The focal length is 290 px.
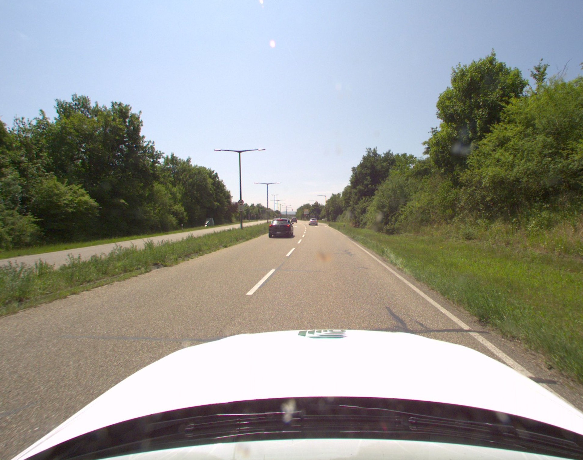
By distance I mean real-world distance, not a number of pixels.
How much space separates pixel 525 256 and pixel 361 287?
26.0ft

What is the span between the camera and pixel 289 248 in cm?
1509

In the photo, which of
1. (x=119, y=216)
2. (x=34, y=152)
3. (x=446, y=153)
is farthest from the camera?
(x=119, y=216)

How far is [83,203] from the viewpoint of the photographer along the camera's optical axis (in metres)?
25.1

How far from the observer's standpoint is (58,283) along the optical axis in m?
6.92

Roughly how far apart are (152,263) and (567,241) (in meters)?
14.1

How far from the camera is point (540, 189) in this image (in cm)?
1291

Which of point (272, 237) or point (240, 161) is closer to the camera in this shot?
point (272, 237)

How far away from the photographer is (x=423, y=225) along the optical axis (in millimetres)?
22570

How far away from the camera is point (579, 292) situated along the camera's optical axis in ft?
17.6

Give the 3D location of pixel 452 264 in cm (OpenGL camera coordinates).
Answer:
(490, -105, -854)

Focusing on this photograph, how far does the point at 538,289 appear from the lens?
573 centimetres

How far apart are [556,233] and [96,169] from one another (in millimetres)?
36316

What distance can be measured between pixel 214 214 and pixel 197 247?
62701mm

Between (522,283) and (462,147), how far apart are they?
15.9 m

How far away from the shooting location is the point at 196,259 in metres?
11.7

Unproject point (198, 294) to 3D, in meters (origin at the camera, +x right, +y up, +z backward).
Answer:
(-1.89, -1.32, -6.35)

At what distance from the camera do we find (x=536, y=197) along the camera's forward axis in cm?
1338

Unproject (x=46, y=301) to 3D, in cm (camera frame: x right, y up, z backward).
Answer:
(-453, -130, -597)

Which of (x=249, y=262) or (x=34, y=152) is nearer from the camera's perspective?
(x=249, y=262)

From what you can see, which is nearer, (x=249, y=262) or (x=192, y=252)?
(x=249, y=262)

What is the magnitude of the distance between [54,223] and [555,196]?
3198 centimetres

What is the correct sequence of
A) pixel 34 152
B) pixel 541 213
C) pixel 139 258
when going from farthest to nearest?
pixel 34 152 > pixel 541 213 > pixel 139 258
